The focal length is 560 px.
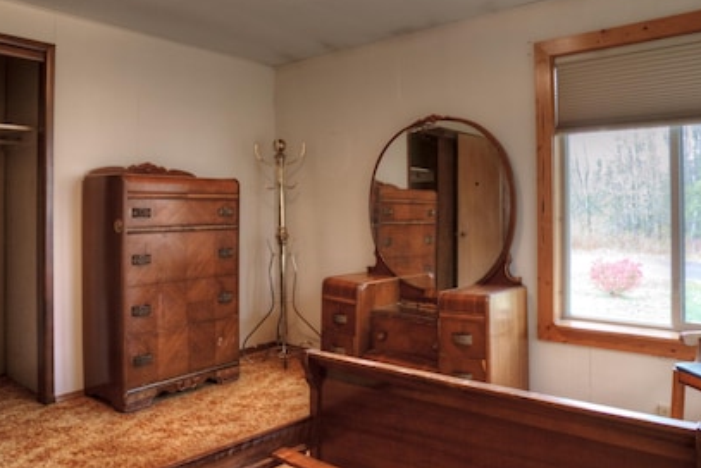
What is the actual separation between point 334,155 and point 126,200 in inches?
67.5

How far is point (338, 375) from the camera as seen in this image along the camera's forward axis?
2.21m

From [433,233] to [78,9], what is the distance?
8.71ft

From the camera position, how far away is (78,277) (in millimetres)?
3600

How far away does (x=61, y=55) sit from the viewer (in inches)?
136

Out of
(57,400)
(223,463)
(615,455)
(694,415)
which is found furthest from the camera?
(57,400)

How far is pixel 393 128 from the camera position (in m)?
4.05

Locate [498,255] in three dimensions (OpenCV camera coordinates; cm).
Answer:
(91, 13, 349)

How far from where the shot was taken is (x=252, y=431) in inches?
119

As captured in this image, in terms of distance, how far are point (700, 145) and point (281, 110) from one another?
3.10 m

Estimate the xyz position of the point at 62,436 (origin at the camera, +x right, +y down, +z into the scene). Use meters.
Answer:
(-1.53, 1.07, 3.00)

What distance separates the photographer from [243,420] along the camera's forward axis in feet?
10.5

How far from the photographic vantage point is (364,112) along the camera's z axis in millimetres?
4218

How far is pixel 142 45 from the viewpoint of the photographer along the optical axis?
3.88 m

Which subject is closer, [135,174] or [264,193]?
[135,174]

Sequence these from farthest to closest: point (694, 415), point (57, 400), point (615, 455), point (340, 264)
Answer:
1. point (340, 264)
2. point (57, 400)
3. point (694, 415)
4. point (615, 455)

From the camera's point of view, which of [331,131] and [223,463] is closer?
[223,463]

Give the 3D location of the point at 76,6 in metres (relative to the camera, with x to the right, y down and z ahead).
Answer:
(-1.68, -1.40, 3.32)

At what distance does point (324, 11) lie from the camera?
11.3 ft

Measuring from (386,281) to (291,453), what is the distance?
183 cm

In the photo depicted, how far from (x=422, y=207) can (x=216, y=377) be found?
5.92 feet

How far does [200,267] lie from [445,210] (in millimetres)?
1642

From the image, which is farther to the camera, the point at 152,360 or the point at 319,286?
the point at 319,286
